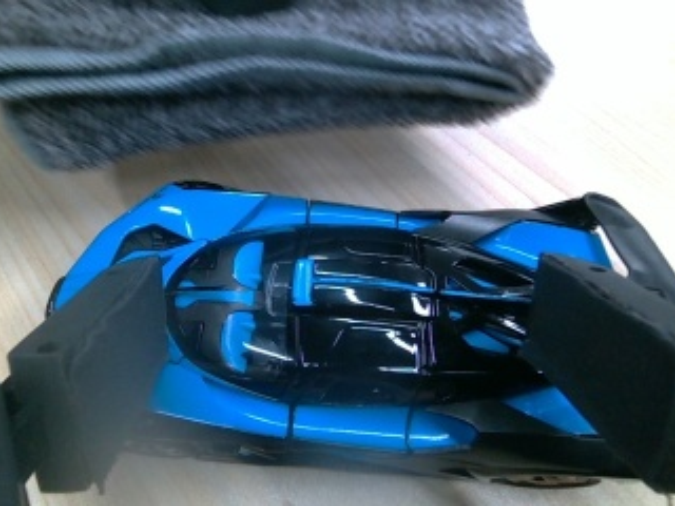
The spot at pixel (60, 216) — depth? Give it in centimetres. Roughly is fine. 14
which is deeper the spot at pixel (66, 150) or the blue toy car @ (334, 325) spot at pixel (66, 150)
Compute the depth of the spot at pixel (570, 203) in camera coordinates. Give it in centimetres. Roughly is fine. 12
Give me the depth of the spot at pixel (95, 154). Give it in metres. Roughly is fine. 0.12
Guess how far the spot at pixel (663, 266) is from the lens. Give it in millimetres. 103
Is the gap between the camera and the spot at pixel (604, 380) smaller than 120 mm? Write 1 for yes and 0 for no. 1
